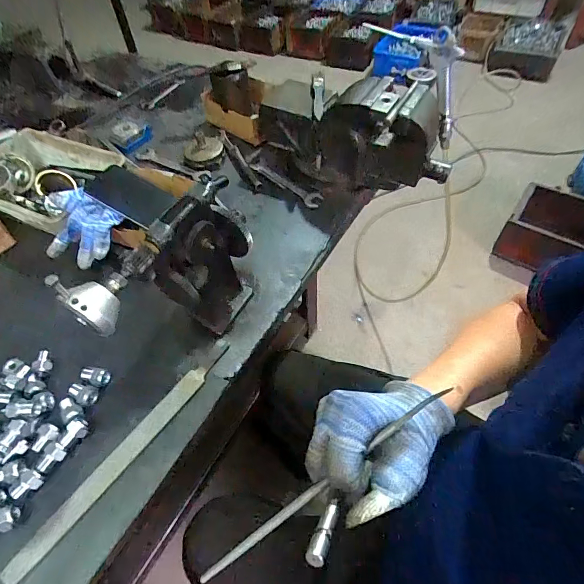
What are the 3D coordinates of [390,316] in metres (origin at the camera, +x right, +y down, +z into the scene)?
(0.306, 0.076, 1.159)

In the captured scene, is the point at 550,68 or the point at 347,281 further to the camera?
the point at 550,68

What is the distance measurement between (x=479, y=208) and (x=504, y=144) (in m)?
0.701

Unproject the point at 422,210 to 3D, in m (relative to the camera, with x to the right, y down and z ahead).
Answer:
(0.513, -0.320, 1.468)

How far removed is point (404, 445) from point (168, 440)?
11.17 inches

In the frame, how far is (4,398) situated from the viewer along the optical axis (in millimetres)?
414

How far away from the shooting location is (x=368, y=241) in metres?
1.274

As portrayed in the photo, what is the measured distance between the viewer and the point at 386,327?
3.741 feet

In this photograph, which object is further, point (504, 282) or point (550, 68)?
point (550, 68)

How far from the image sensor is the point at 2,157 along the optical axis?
63.6cm

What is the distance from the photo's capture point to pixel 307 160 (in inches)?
25.13

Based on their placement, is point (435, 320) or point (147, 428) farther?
point (435, 320)

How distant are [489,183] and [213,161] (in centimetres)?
131.9

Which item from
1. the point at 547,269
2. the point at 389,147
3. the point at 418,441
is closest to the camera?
the point at 418,441

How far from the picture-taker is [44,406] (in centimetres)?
42.6

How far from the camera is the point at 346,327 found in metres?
1.167

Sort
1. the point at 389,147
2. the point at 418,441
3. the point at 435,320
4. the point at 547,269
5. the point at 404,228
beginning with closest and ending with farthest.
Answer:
the point at 418,441 < the point at 547,269 < the point at 389,147 < the point at 435,320 < the point at 404,228

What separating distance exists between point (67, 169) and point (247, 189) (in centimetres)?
34.4

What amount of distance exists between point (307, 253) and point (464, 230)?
1.138 meters

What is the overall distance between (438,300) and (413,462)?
3.415 ft

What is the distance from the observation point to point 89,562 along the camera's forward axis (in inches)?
14.17

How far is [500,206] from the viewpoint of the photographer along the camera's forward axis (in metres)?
1.548

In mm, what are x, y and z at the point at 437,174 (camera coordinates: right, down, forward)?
(232, -188, 596)
